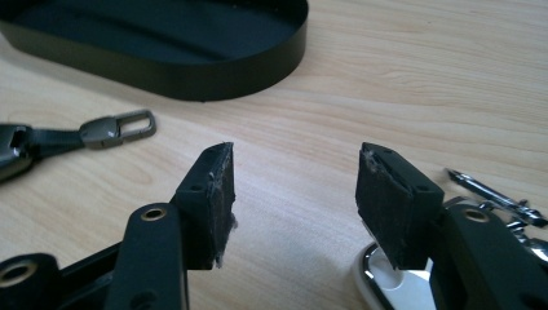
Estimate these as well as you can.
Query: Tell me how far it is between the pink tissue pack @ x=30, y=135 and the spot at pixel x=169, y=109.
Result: I don't see the pink tissue pack anywhere in the frame.
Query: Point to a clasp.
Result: x=119, y=128
